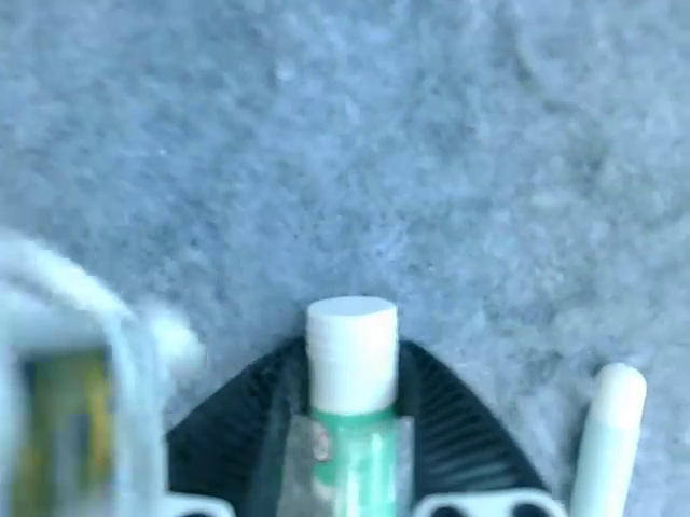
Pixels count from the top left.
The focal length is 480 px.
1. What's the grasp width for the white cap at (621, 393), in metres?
0.012 m.
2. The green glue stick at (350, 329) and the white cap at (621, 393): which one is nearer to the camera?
The green glue stick.
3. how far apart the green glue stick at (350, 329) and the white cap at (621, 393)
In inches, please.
2.9 in.
